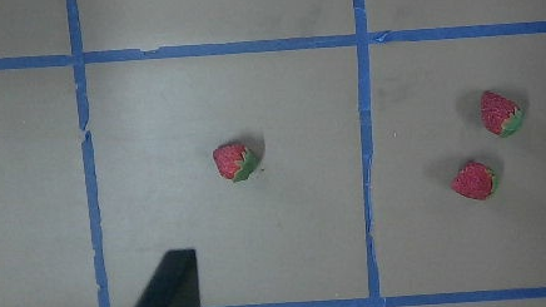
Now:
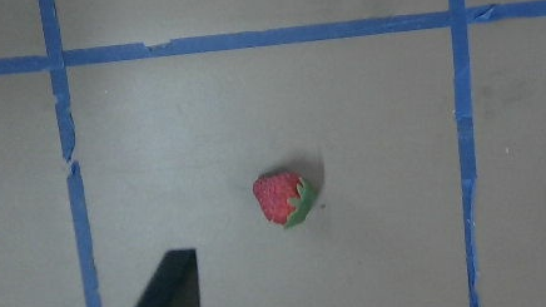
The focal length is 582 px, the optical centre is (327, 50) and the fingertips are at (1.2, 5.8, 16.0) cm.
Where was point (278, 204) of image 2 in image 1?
[228, 164]
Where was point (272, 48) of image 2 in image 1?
[230, 55]
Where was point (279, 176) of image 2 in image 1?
[231, 146]
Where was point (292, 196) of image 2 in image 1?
[238, 159]
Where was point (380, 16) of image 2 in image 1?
[307, 36]
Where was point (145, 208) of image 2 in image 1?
[136, 166]
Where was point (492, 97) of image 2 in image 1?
[385, 96]
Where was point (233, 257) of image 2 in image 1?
[197, 204]
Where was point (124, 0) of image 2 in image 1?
[128, 18]
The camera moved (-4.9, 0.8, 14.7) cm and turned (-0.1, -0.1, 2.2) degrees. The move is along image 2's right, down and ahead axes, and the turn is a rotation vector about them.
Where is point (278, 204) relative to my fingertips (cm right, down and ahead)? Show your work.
In image 1: (228, 164)
Lens distortion: small
Corrected for the turn = (228, 164) rotated by (0.1, 0.1, -2.2) degrees = (234, 167)
Disparity in x = 234 - 278 = -44 px
Pixels from centre = 234 - 327 = -93 px
Depth = (focal length * move right - pixels from centre * move ahead) / disparity = (582 * (-4.9) - (-93) * 14.7) / (-44) = (-2851.8 - (-1367.1)) / (-44) = -1484.7 / (-44) = 33.7 cm
Right of the camera = (x - centre x) * depth / focal length = (278 - 327) * 33.7 / 582 = -2.8 cm
Down from the camera = (y - centre y) * depth / focal length = (204 - 50) * 33.7 / 582 = 8.9 cm
Offset = (right, down, depth) - fingertips = (-2.8, 8.9, 33.7) - (1.2, 5.8, 16.0) = (-4.0, 3.1, 17.7) cm
Between the fingers? no
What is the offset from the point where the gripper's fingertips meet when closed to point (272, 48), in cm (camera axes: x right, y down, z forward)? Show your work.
In image 1: (230, 55)
Lens distortion: small
Corrected for the turn = (230, 55) rotated by (0.1, 0.1, -2.2) degrees = (231, 58)
Disparity in x = 231 - 272 = -41 px
Pixels from centre = 231 - 327 = -96 px
Depth = (focal length * move right - pixels from centre * move ahead) / disparity = (582 * (-4.9) - (-96) * 14.7) / (-41) = (-2851.8 - (-1411.2)) / (-41) = -1440.6 / (-41) = 35.1 cm
Right of the camera = (x - centre x) * depth / focal length = (272 - 327) * 35.1 / 582 = -3.3 cm
Down from the camera = (y - centre y) * depth / focal length = (48 - 50) * 35.1 / 582 = -0.1 cm
Offset = (right, down, depth) - fingertips = (-3.3, -0.1, 35.1) - (1.2, 5.8, 16.0) = (-4.5, -5.9, 19.1) cm
Between the fingers? no
